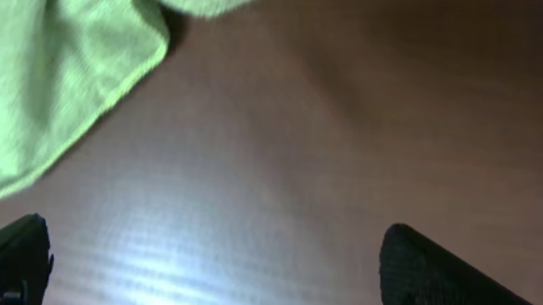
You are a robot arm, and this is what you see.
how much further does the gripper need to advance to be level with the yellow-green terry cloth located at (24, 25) 0.120 m
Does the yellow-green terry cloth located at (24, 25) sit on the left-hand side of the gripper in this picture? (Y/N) Y
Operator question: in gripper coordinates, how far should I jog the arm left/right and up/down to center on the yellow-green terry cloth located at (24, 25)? left 0.088 m, then up 0.021 m
